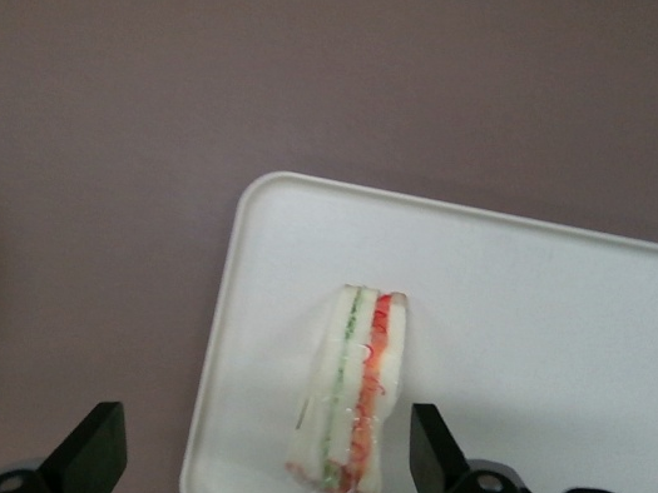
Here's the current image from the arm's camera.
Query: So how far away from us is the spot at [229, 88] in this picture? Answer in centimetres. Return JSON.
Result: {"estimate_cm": 36.9}
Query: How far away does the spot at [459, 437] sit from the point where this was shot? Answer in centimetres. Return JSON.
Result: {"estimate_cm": 34.4}
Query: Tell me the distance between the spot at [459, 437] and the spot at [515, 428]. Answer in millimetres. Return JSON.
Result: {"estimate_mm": 40}
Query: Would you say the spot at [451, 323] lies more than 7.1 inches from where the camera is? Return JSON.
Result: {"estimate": true}
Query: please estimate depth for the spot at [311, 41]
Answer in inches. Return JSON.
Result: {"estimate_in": 14.6}
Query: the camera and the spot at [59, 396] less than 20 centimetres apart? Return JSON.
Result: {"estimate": false}
